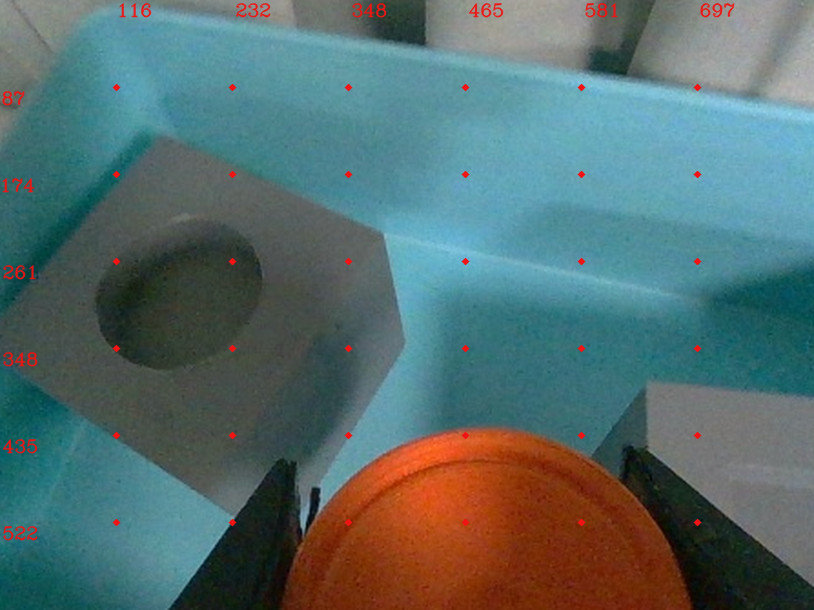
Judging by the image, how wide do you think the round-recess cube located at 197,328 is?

About 4.4 in

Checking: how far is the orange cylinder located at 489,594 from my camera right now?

About 3.1 in

